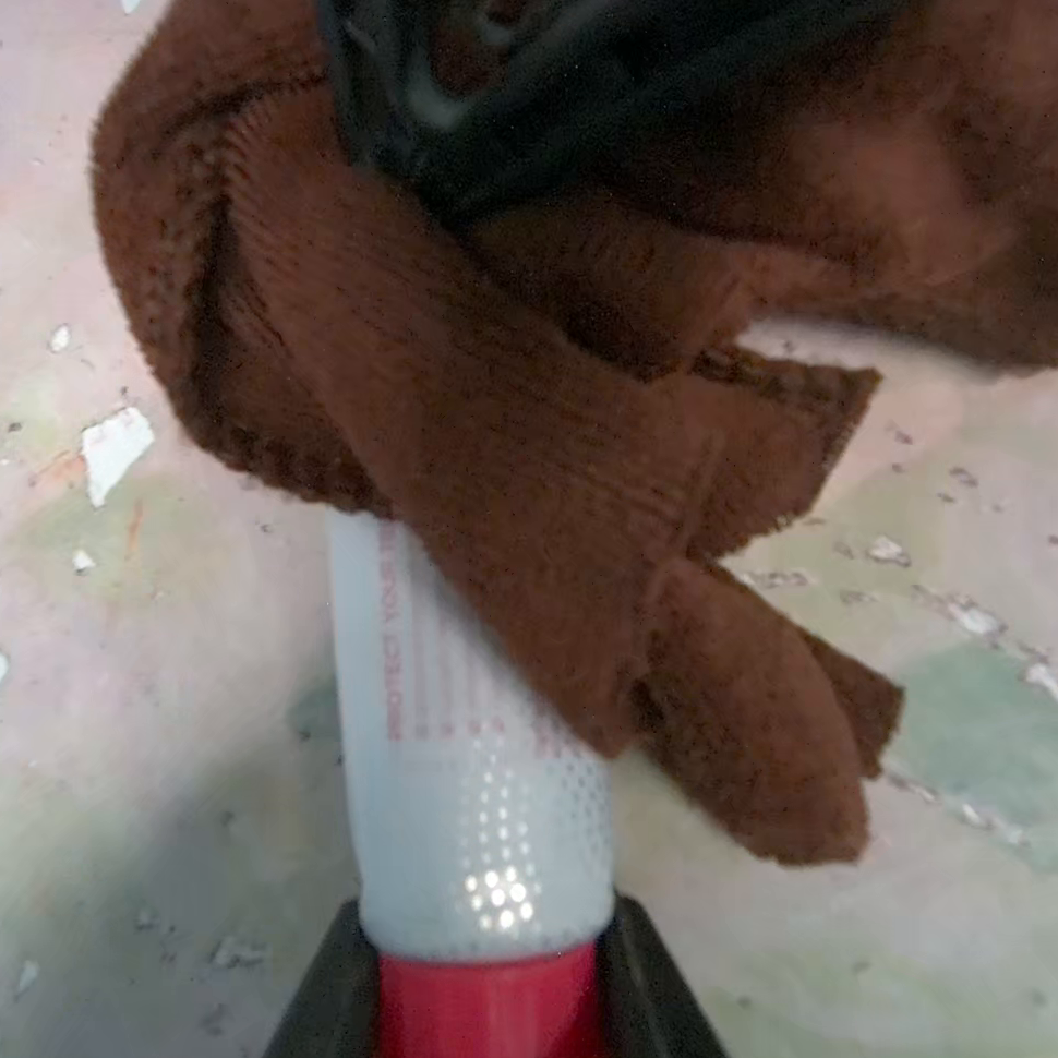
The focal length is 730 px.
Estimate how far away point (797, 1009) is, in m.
0.090
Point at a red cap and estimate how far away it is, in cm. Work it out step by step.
Pixel: (490, 1033)
Edges: (377, 1025), (601, 1025)
Size in the image = 601 − 377 = 224 px
Actual size ≈ 2.4 cm
Distance = focal length × actual size / size in the image = 730 × 2.4 / 224 = 7.8 cm
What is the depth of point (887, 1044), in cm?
8.7
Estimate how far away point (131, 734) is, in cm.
11.5
